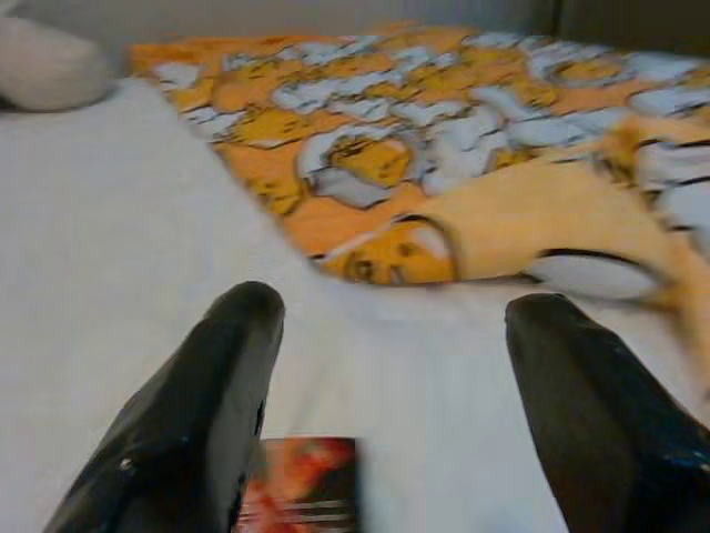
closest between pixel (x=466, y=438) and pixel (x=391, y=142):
Pixel (x=466, y=438)
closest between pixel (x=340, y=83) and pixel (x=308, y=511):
Pixel (x=308, y=511)
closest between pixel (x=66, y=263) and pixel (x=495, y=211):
Pixel (x=495, y=211)
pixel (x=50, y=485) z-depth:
26 centimeters
